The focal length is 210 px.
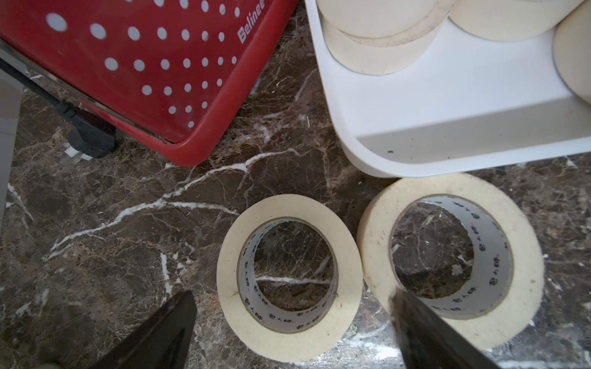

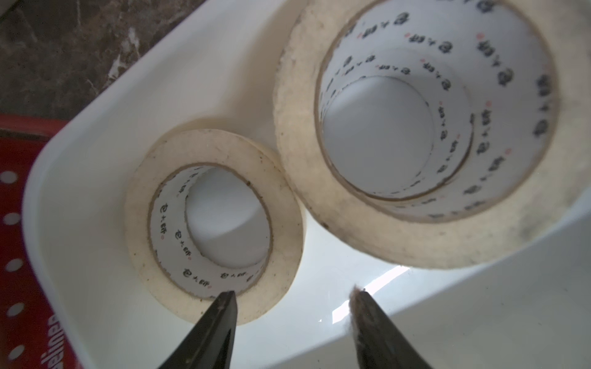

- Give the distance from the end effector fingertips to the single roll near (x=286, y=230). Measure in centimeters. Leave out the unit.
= 4
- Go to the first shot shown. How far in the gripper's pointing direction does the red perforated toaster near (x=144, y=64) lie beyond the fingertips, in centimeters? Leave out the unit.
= 9
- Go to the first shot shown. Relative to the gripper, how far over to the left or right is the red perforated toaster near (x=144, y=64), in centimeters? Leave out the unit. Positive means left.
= +9
